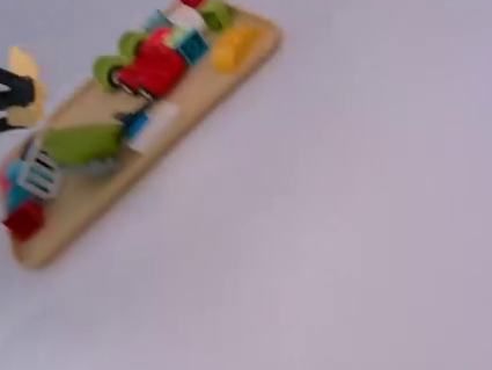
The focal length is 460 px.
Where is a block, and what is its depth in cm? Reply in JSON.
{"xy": [24, 220], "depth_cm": 50.0}
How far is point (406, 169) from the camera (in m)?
0.329
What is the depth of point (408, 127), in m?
0.350
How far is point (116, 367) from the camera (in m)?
0.355
